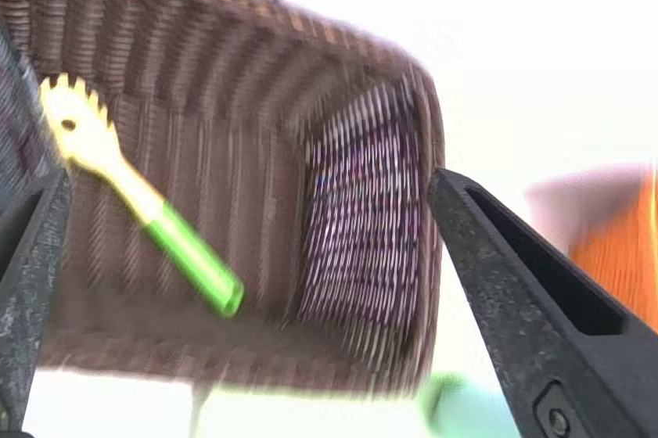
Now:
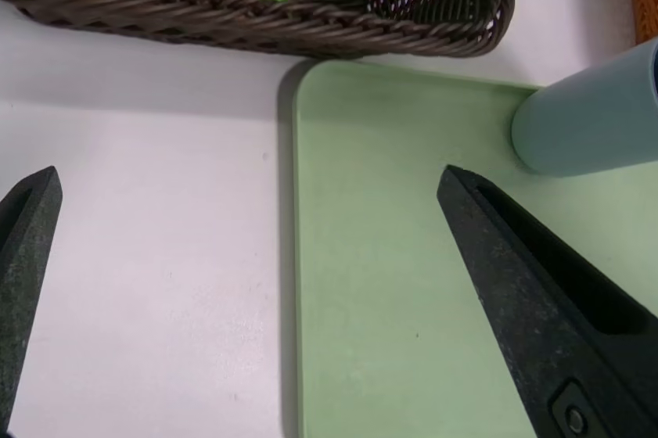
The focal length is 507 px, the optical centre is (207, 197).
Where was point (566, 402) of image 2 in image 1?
on the gripper
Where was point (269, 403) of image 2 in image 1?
out of view
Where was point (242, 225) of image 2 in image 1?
out of view
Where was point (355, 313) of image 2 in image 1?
out of view
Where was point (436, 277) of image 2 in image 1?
out of view
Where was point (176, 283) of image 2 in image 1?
out of view
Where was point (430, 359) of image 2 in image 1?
out of view
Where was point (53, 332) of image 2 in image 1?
out of view
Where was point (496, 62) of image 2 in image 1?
hidden
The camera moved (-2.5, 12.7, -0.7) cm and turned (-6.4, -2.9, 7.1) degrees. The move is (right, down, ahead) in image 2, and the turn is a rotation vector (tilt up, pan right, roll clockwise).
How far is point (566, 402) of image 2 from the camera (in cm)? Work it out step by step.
In image 1: it moves with the camera, so can't triangulate
Depth ≈ 7.9 cm
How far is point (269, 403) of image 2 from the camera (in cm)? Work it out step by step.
In image 1: out of view, so can't triangulate
Depth ≈ 30.2 cm
